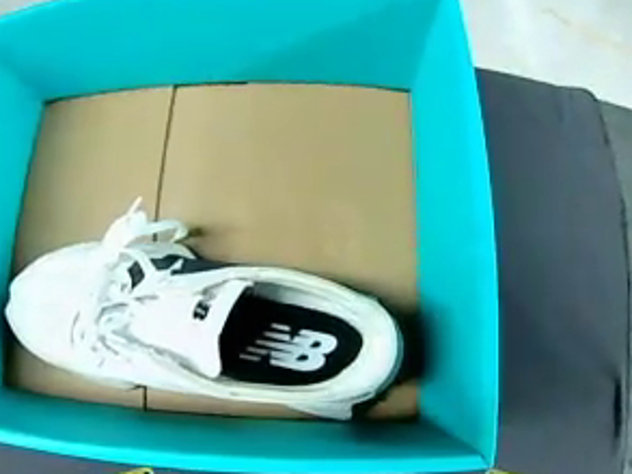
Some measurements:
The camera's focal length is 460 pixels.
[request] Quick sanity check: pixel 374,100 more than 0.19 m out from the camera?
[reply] Yes.
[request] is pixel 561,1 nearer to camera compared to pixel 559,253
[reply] No.
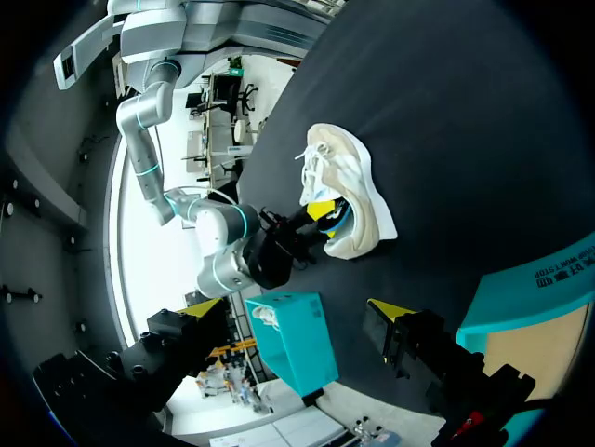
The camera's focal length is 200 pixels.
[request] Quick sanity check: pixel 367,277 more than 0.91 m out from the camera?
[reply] No.
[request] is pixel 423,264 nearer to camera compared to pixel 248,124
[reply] Yes.
